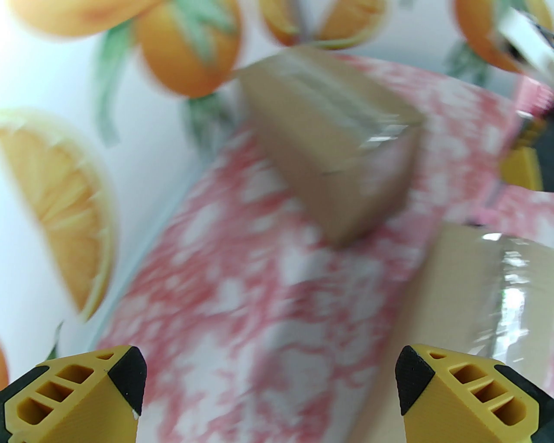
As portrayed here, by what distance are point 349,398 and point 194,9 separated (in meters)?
0.611

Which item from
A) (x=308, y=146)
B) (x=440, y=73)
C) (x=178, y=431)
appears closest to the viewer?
(x=308, y=146)

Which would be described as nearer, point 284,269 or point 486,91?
point 284,269

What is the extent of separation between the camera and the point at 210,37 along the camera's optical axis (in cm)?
43.2

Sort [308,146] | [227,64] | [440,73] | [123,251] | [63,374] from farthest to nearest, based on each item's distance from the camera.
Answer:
[440,73] → [227,64] → [123,251] → [308,146] → [63,374]

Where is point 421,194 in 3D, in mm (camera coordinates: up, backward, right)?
(41, -385, 224)

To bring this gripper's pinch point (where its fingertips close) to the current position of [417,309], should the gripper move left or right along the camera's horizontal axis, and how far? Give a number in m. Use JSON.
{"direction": "right", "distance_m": 0.107}

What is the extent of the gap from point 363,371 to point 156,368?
0.284 meters

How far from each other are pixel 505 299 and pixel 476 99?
51.2cm

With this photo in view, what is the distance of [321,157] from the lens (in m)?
0.246

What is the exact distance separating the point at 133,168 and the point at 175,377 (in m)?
0.318

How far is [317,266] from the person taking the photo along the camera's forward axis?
1.236 ft

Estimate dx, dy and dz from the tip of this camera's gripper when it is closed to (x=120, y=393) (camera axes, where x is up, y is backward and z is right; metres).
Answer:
(-0.009, 0.021, -0.042)

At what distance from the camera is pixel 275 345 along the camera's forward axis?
13.36 inches

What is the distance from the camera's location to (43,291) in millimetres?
323

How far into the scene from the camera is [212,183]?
0.499 meters

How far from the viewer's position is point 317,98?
0.288 metres

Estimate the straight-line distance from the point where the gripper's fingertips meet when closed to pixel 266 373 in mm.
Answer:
271

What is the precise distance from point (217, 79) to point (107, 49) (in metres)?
0.239

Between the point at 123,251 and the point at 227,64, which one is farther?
the point at 227,64

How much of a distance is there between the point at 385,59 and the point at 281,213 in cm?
51.5

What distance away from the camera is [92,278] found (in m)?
0.402

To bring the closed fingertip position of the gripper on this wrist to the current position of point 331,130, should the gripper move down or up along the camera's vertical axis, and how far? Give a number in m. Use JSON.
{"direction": "up", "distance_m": 0.132}

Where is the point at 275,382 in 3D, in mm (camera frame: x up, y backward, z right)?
(-194, -316, 8)

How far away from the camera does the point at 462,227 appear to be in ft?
0.605

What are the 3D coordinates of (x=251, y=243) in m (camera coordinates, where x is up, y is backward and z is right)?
(-0.029, -0.420, -0.025)

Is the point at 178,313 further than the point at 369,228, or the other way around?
the point at 178,313
